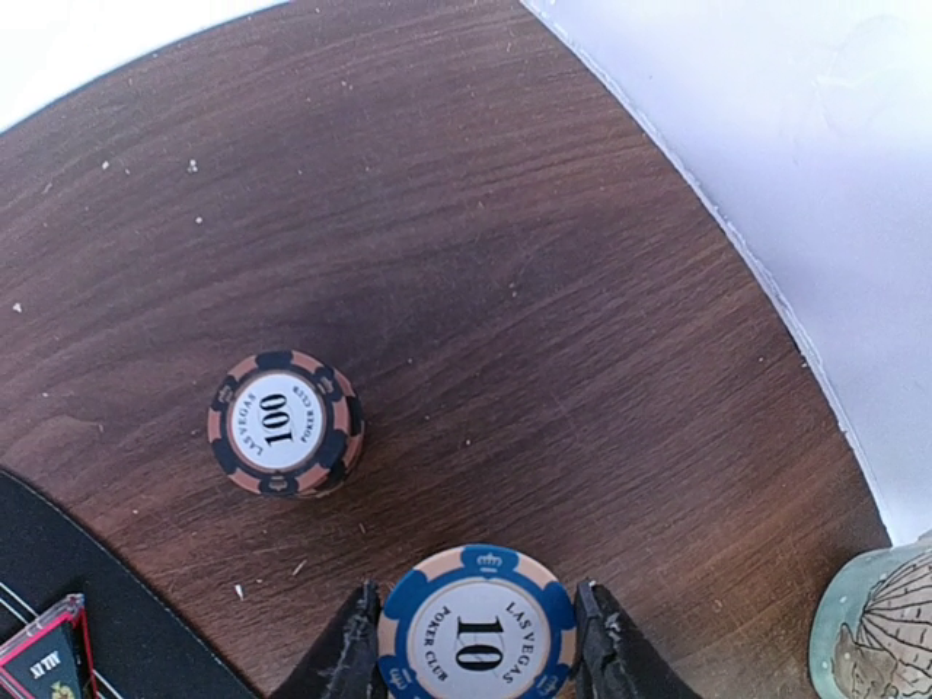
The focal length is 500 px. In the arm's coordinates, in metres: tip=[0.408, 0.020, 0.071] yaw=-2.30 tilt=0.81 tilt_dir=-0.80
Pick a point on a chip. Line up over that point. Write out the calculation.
Chip: at (286, 425)
Going straight down, the gripper lands at: (481, 610)
Gap right in the picture ≈ -0.050 m
Gap up in the picture ≈ 0.044 m
Picture right, in the arm's axes = (cos(yaw), sin(yaw)) = (cos(-2.30), sin(-2.30)) = (-0.666, -0.746)
Picture up, in the arm's axes = (-sin(yaw), cos(yaw)) = (0.746, -0.666)
Move = gap right · picture right + gap up · picture up = -0.050 · (-0.666, -0.746) + 0.044 · (0.746, -0.666) = (0.066, 0.008) m
New position = tip + move = (0.408, 0.020) + (0.066, 0.008) = (0.474, 0.028) m
Length of the move = √(0.066² + 0.008²) = 0.066 m
Lined up already (within 0.02 m)? 0.066 ≥ 0.02, so no
